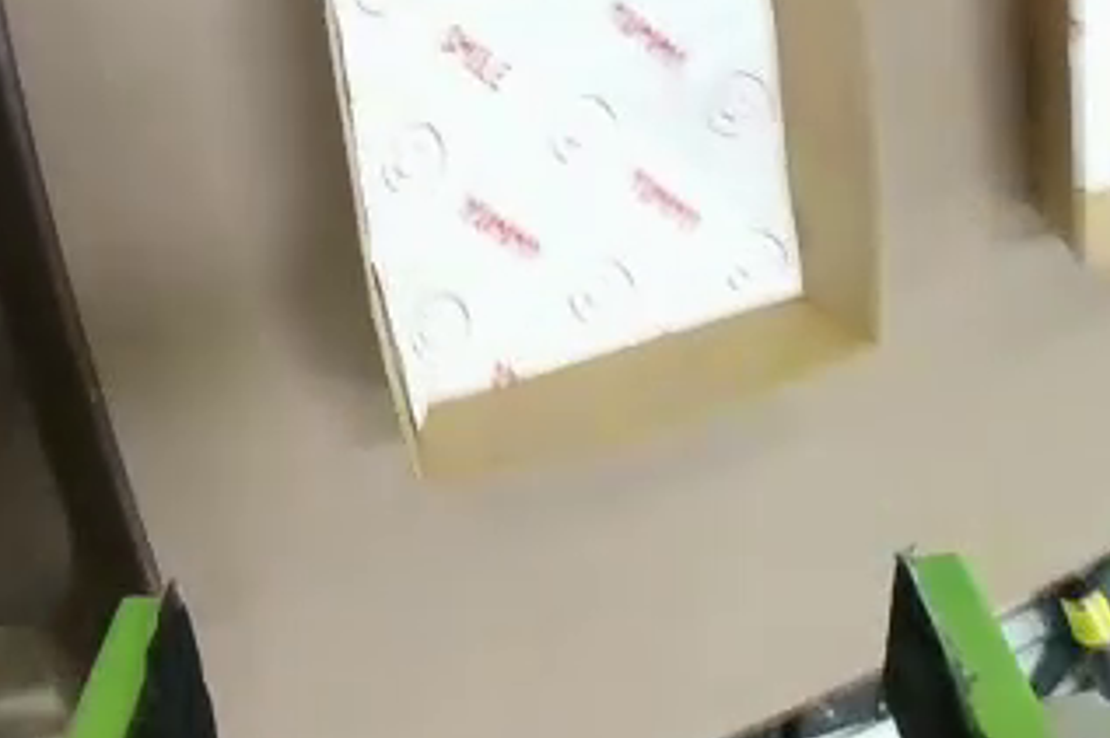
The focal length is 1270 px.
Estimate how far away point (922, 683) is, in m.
0.12
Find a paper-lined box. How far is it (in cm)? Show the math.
Pixel: (579, 127)
Endpoints: (347, 172), (869, 90)
Size in pixels = √((869 - 347)² + (172 - 90)²) = 528 px
True size ≈ 13.5 cm
Distance from the camera = focal length · true size / size in pixels = 1270 · 13.5 / 528 = 32.5 cm
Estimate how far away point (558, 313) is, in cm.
33.0
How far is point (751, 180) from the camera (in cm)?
34.4
